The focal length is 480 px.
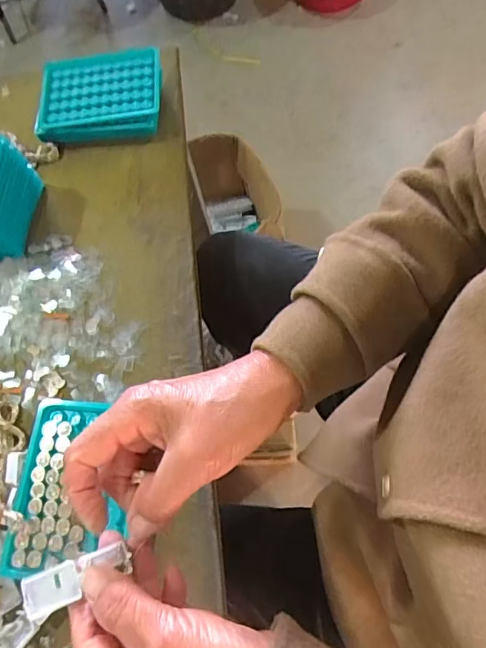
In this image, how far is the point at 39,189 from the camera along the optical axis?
0.488 metres

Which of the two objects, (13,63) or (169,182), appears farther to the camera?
(13,63)

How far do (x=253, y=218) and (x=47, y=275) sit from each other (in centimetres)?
77.1

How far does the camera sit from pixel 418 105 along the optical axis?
1.363m

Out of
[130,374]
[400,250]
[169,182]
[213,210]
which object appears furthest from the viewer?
[213,210]

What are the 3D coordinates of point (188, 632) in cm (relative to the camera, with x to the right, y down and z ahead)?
(-2.5, 14.2, 22.2)

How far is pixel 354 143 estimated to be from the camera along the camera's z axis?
1.415 m

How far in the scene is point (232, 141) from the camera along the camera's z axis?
1049 millimetres

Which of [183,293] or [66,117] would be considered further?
[66,117]

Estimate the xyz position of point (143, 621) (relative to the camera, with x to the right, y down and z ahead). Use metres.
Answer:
(-0.046, 0.139, 0.226)

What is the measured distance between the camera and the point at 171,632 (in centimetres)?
22.1

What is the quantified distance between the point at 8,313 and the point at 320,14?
5.053 ft

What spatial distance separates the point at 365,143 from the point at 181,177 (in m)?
1.050

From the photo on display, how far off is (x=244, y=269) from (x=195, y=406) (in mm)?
280

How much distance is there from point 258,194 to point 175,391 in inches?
36.98

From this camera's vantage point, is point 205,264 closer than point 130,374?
No

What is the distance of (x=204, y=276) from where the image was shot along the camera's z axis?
540 millimetres

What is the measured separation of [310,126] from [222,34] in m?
0.515

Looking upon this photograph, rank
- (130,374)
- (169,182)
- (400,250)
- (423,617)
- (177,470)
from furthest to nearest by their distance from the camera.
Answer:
(169,182) → (130,374) → (423,617) → (400,250) → (177,470)

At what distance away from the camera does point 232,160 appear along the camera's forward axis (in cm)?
109.9

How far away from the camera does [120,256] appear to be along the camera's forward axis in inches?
18.14

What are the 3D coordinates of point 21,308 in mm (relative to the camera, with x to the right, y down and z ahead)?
(-203, -14, 443)

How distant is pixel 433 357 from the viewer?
27.0 centimetres
